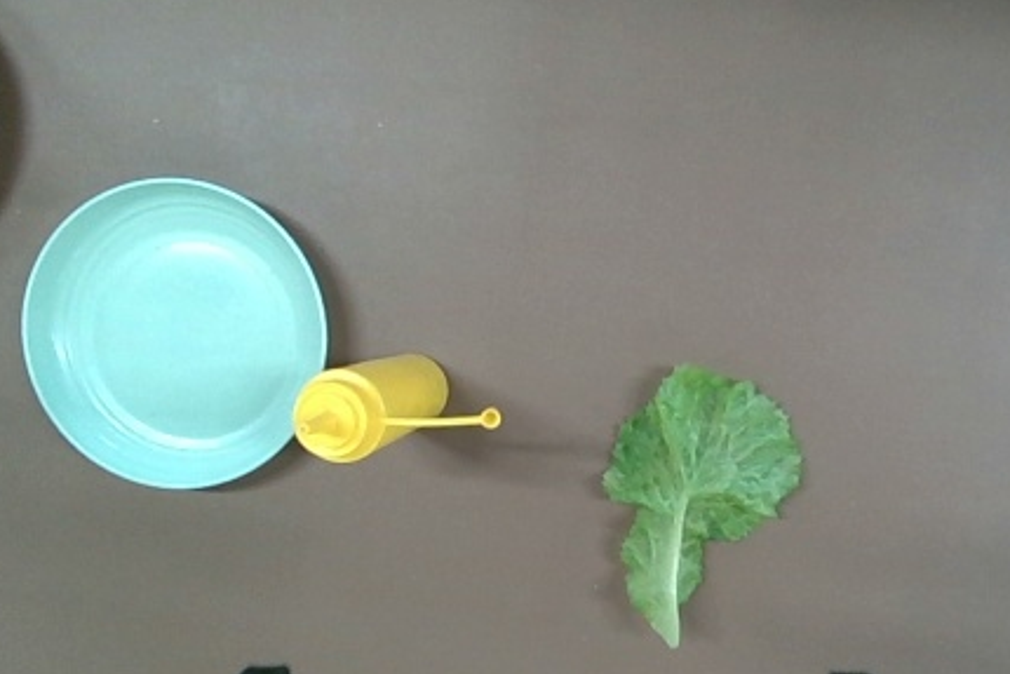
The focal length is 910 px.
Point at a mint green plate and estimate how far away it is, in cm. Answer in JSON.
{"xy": [177, 306], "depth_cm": 59.1}
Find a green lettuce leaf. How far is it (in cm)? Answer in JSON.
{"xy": [708, 454], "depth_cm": 58.0}
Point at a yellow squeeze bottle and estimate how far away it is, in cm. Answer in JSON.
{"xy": [358, 407], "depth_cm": 44.8}
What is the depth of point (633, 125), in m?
0.582
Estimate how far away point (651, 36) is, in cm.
57.7
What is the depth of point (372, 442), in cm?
46.0
